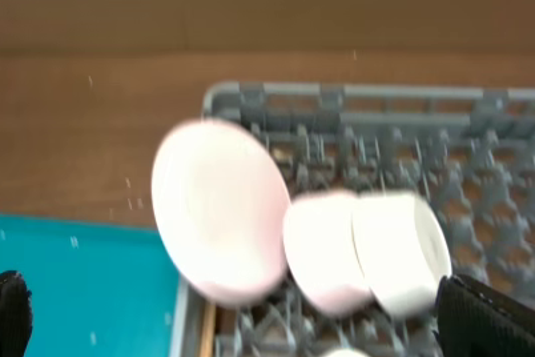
Please report the distance between the fingertips and the teal tray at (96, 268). Use inches. A rough figure will do. Leave out the unit.
Answer: 18
Fingertips to the white bowl at (220, 199): how far in inches? A rough figure will do. Leave out the unit.
Answer: 12
